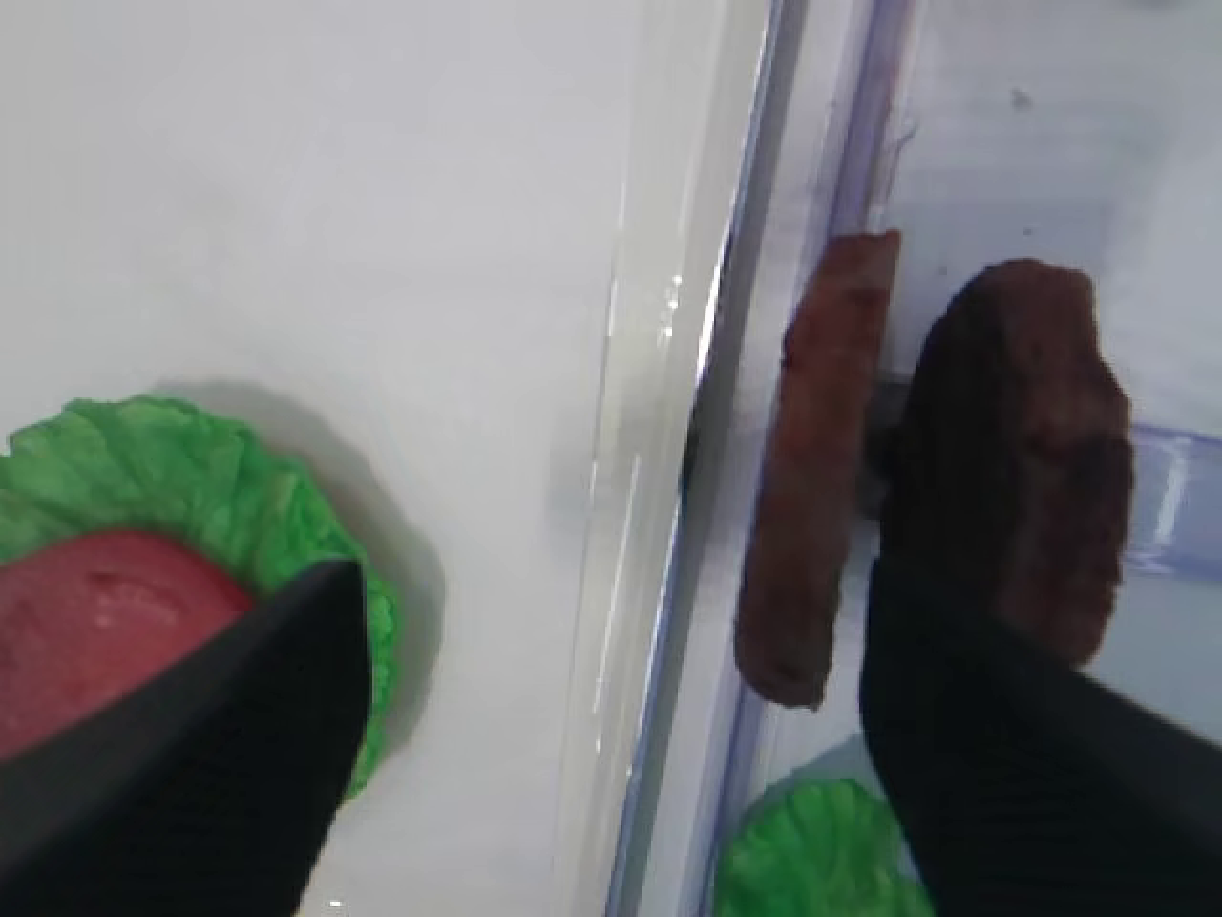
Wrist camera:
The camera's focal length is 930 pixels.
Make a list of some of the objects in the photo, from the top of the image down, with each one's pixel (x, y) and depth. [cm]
1. clear plastic container: [1087, 134], 21.2 cm
2. dark brown meat piece: [1012, 470], 13.8 cm
3. green lettuce leaf: [180, 470], 21.9 cm
4. dark brown meat piece: [789, 597], 14.2 cm
5. red tomato: [86, 621], 21.7 cm
6. green lettuce leaf: [820, 849], 22.7 cm

